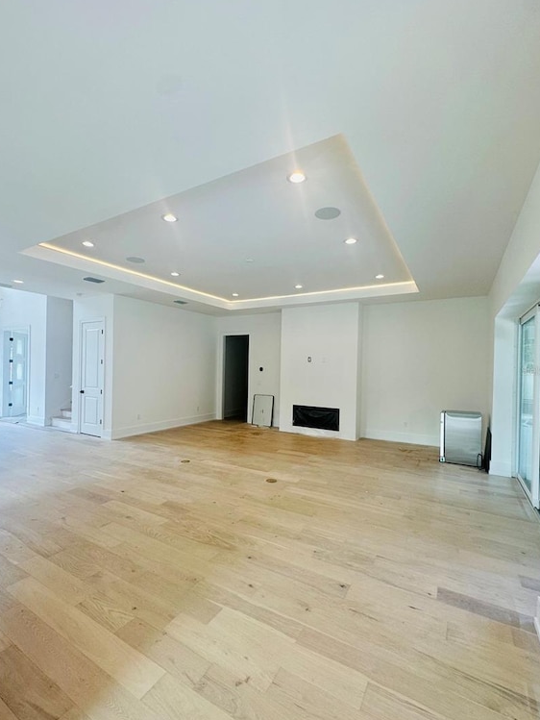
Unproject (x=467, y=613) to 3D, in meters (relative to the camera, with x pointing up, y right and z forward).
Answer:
(-1.55, 1.20, 1.91)

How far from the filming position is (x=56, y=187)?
8.27 ft

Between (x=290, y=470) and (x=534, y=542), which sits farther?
(x=290, y=470)

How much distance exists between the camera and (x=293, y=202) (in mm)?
2929

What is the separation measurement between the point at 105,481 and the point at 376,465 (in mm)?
3789

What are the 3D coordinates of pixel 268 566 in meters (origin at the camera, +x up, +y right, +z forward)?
(-1.53, -0.01, 2.29)

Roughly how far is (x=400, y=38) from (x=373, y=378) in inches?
235

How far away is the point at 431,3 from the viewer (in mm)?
1212

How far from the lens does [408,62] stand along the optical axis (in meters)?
1.43

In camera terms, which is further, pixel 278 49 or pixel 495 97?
pixel 495 97

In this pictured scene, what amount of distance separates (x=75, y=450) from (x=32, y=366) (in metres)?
3.88

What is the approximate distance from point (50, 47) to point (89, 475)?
4.21m

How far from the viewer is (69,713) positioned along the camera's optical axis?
1247 millimetres

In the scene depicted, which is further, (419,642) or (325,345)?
(325,345)

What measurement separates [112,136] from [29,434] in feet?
22.1

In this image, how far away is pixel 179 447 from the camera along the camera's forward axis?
18.6ft

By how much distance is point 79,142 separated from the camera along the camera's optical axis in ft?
6.56

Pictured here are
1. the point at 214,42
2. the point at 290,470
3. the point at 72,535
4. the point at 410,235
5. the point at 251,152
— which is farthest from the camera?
the point at 290,470

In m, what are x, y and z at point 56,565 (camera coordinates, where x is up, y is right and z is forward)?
(-1.50, -1.56, 2.22)

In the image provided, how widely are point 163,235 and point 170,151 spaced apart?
1838 mm

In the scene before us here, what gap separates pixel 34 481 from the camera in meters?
3.86

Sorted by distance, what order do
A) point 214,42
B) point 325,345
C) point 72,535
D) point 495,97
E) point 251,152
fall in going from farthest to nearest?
point 325,345 → point 72,535 → point 251,152 → point 495,97 → point 214,42

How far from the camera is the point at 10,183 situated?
8.11 feet
